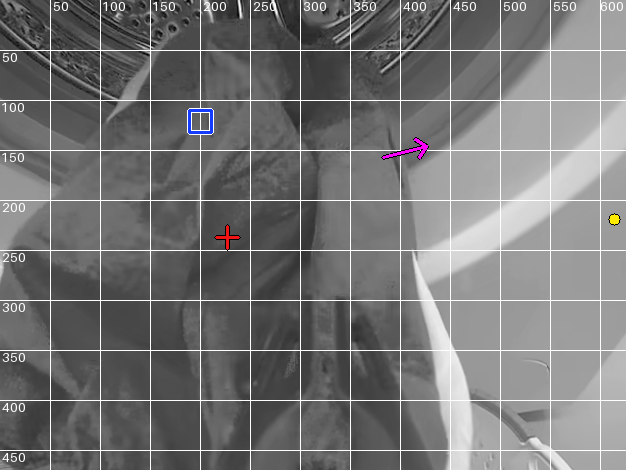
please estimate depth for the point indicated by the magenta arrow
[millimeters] approximately 245 millimetres
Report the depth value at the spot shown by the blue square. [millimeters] approximately 167 millimetres
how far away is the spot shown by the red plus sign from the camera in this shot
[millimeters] approximately 141 millimetres
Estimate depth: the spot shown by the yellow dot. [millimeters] approximately 271 millimetres
